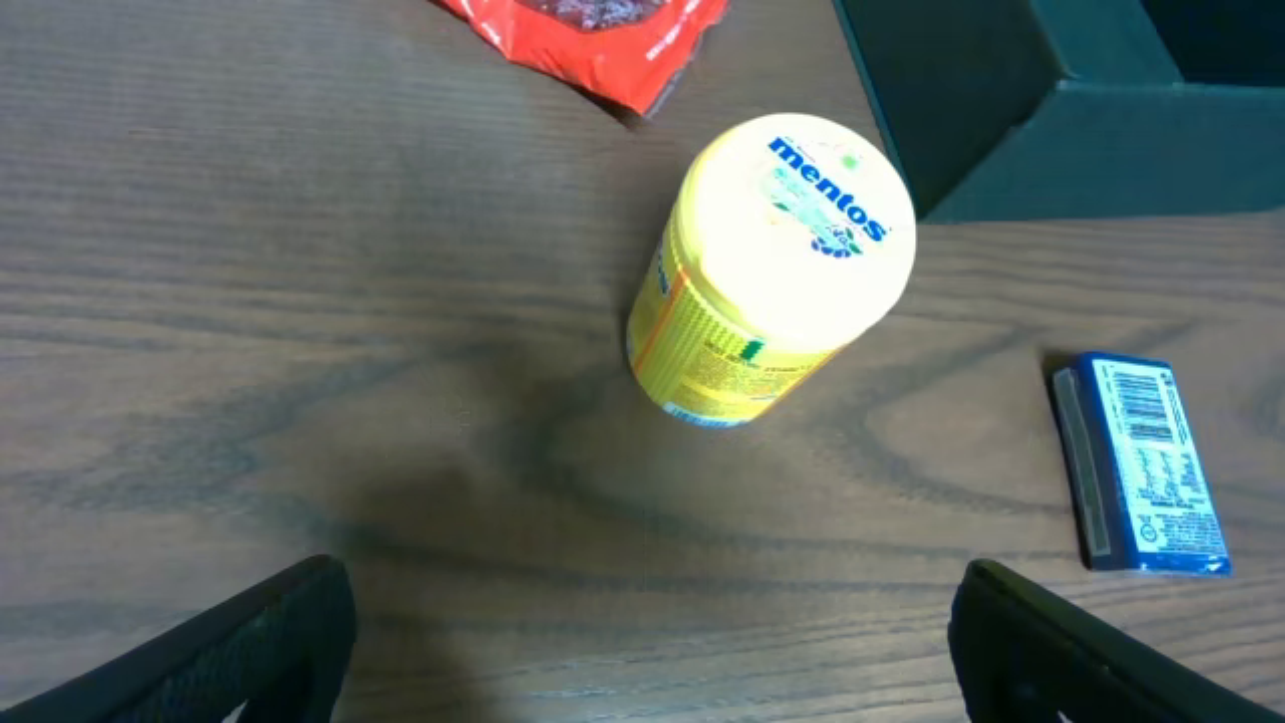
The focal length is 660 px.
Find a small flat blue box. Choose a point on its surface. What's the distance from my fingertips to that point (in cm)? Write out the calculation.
Where the fingertips would meet: at (641, 593), depth: about 9.5 cm
Small flat blue box: at (1141, 462), depth: about 22.0 cm
Forward = object depth - fingertip depth = 22.0 - 9.5 = 12.5 cm
Right of the fingertips: about 16.9 cm
Down from the fingertips: about 0.1 cm
Straight-line distance = sqrt(forward^2 + right^2 + down^2) = sqrt(12.5^2 + 16.9^2 + 0.1^2) = 21.0 cm
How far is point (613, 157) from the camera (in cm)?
25.0
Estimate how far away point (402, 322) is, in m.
0.21
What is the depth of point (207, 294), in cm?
19.9
